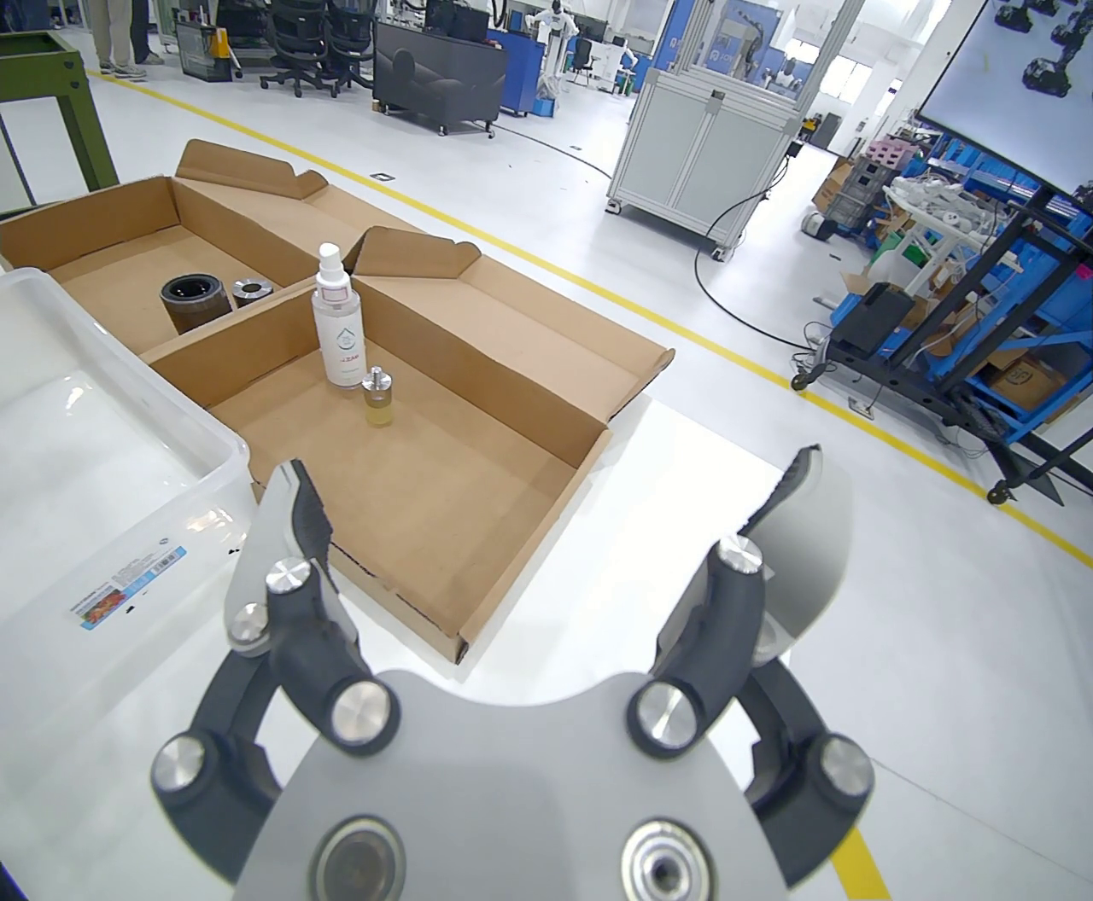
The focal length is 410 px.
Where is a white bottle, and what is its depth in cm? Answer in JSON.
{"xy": [336, 305], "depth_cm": 35.1}
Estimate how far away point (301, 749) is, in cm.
23.3
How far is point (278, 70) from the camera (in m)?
3.50
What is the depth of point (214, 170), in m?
0.54
